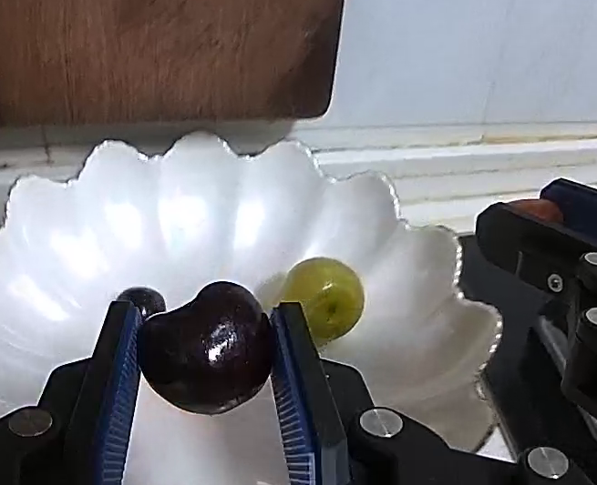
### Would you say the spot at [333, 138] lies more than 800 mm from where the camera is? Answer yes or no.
No

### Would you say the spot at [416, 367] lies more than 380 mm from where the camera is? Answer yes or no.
No

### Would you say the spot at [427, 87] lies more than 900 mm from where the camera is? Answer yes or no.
No

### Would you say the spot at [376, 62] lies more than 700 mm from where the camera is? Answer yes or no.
No

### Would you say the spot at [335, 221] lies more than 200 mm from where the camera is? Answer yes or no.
Yes

